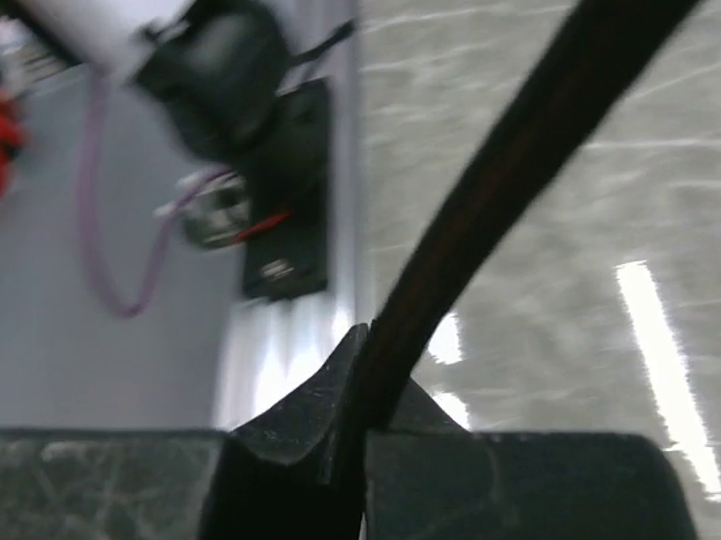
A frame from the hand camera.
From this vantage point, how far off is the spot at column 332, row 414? 84 mm
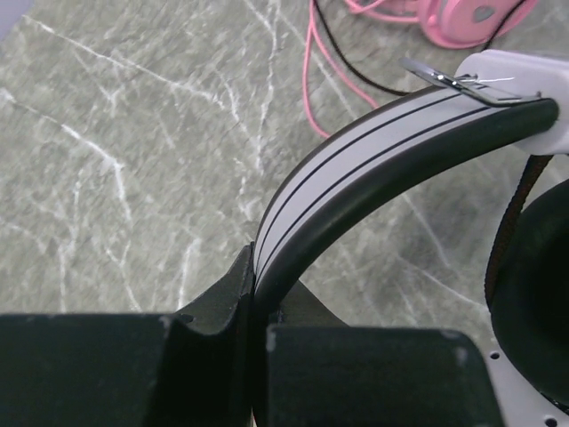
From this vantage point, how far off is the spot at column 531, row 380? 134 mm
